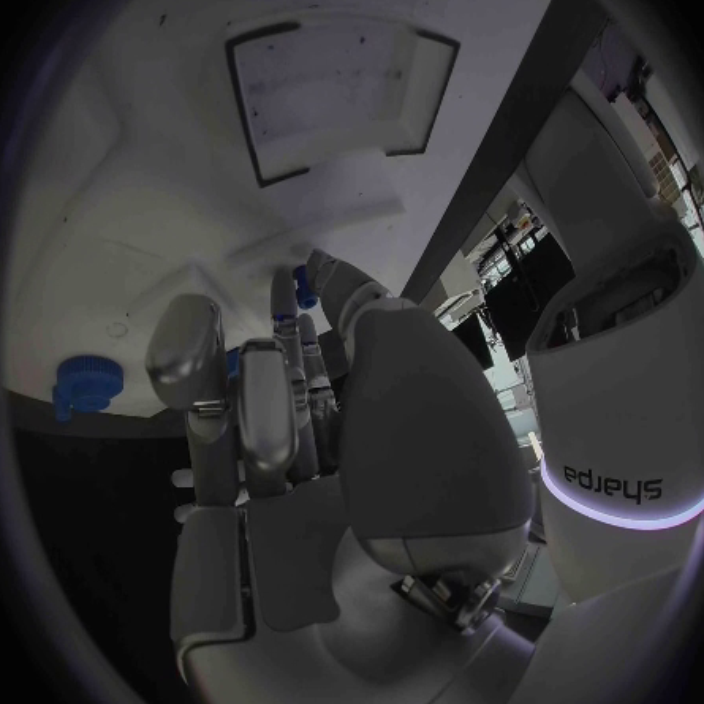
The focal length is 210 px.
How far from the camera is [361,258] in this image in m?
0.153

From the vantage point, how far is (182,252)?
7.9 cm

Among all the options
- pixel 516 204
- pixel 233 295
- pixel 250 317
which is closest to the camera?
pixel 233 295

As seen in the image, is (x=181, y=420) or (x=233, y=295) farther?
(x=181, y=420)

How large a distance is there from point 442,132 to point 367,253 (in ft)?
0.278

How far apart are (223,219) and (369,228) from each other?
0.279ft

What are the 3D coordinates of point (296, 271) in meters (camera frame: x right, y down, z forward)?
(-0.035, -0.040, 0.127)

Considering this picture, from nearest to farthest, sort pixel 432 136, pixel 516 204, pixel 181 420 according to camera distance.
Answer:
pixel 432 136 < pixel 181 420 < pixel 516 204

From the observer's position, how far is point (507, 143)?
0.100 m

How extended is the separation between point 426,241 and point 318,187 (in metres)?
0.124

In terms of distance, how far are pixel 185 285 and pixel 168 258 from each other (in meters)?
0.020

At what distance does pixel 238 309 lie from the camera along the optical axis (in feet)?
0.452

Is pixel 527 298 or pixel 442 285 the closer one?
pixel 527 298

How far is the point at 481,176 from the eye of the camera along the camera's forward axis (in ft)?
0.416

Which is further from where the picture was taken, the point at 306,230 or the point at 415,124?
the point at 306,230

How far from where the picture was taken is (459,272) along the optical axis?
1.395 meters

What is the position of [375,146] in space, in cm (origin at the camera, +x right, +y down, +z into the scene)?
(0.9, -6.1, 6.4)

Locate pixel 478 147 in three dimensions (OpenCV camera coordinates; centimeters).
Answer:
(8.2, -10.6, 9.9)

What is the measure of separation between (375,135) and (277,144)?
0.113 ft

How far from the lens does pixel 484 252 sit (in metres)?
1.015

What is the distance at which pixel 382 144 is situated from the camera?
0.065 m

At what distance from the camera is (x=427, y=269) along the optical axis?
0.249 meters

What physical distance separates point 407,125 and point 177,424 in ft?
1.462
